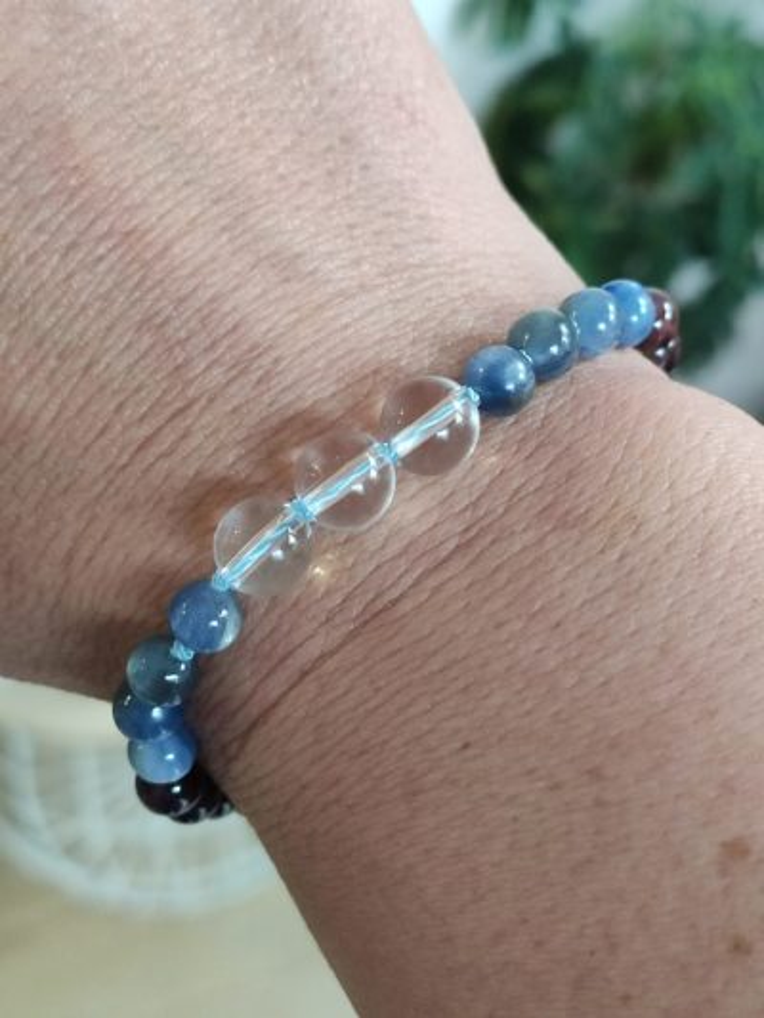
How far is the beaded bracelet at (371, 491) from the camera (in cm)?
8.0
